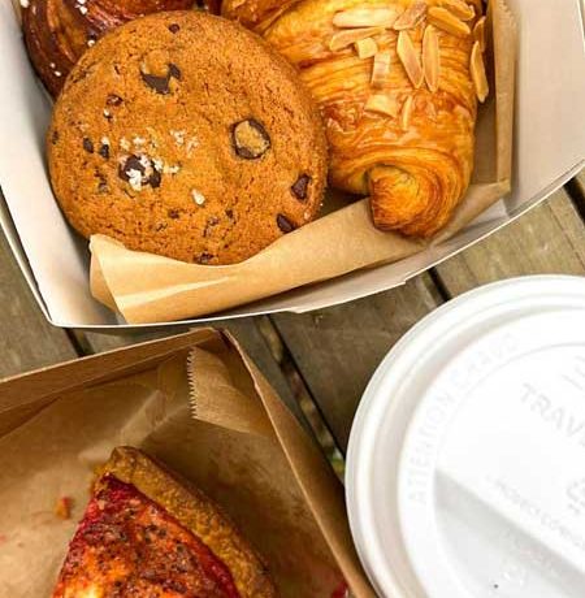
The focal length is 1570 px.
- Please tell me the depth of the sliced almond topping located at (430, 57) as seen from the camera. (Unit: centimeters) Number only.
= 52.4
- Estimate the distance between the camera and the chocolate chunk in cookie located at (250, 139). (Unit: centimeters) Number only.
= 51.3
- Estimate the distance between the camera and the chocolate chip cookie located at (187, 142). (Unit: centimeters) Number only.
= 51.0
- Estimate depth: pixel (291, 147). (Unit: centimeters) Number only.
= 51.3
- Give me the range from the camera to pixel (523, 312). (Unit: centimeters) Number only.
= 50.1
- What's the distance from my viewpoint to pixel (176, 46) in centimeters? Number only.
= 51.0
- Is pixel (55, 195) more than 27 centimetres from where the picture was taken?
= Yes.
